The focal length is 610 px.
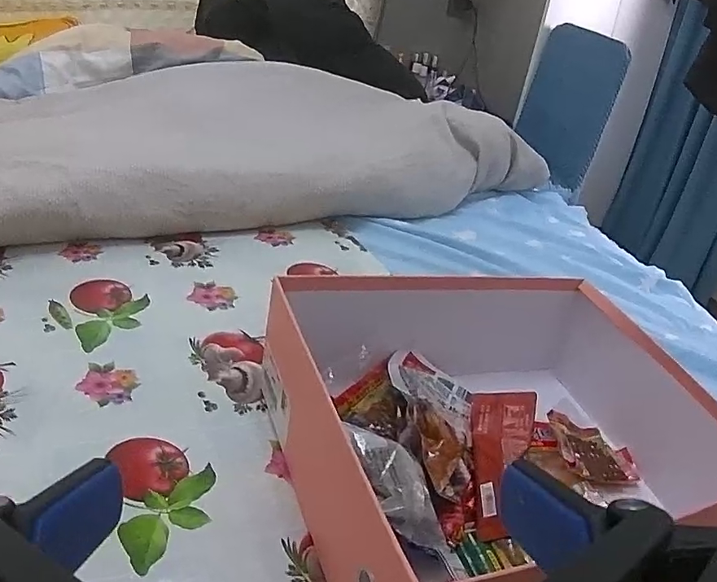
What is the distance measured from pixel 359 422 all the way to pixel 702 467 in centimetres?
30.8

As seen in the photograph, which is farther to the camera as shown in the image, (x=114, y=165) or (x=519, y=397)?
(x=114, y=165)

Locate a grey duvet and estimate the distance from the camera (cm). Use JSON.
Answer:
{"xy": [70, 173], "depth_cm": 66.9}

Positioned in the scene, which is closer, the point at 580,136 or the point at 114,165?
the point at 114,165

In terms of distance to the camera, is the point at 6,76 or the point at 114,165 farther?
the point at 6,76

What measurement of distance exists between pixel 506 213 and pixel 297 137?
408mm

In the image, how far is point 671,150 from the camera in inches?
90.44

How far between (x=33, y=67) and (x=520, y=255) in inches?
35.94

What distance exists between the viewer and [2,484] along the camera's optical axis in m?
0.376

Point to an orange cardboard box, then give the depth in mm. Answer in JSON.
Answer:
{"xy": [429, 282], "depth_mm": 549}

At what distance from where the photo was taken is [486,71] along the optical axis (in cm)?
219.9

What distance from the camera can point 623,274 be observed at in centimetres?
97.2

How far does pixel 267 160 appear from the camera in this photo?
817 millimetres

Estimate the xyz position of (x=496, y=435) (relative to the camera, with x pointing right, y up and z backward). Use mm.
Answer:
(118, -120, -494)

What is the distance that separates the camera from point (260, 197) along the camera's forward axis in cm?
78.8

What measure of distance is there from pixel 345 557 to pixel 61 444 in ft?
0.807

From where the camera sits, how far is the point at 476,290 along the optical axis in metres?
0.571

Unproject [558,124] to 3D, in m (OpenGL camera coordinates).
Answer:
(0.678, 0.562, -1.928)

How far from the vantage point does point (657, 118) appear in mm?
2311
